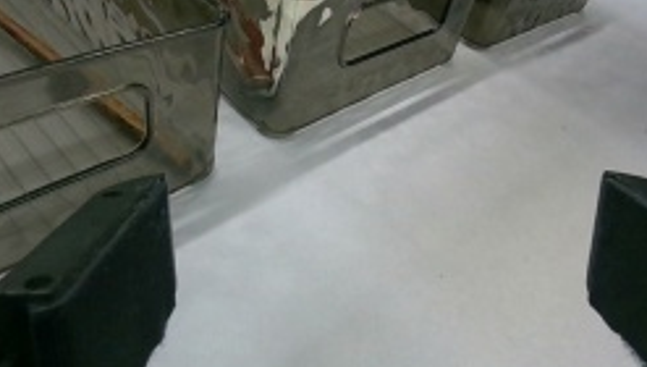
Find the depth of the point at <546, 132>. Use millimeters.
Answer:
around 319 millimeters
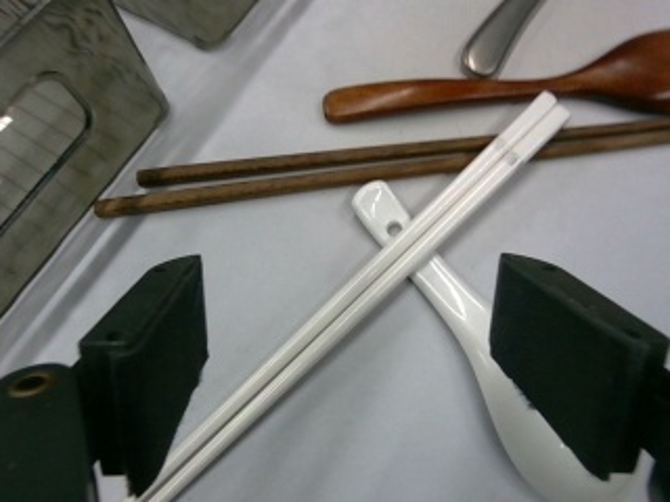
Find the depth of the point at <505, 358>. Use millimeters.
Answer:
around 95 millimeters
